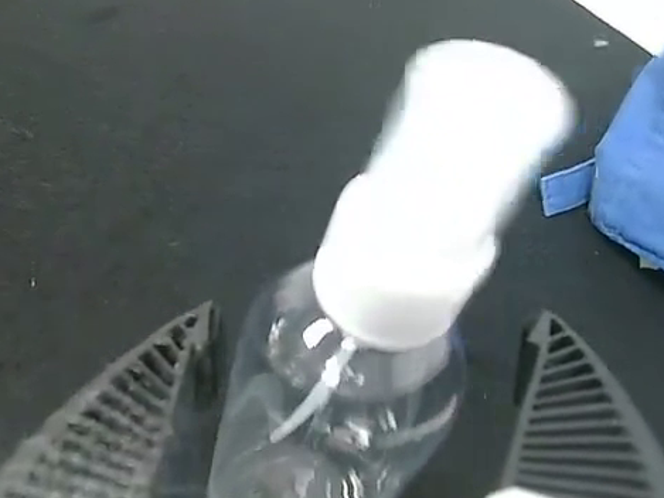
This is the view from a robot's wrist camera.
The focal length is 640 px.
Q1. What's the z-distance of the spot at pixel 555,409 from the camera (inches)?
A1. Depth: 4.0 in.

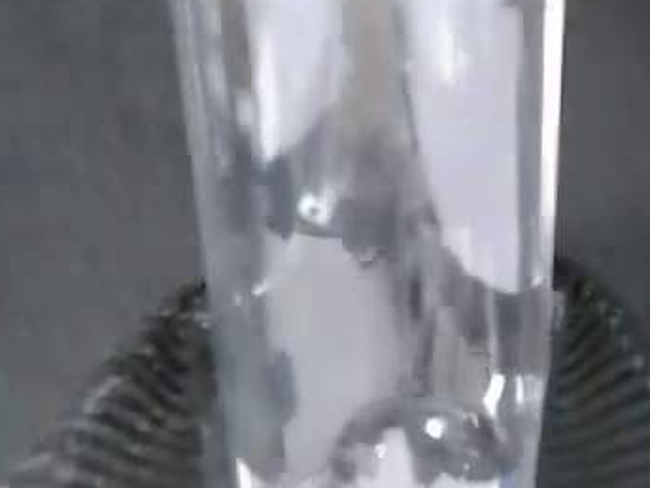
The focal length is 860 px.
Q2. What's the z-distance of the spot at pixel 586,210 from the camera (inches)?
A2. Depth: 5.4 in.

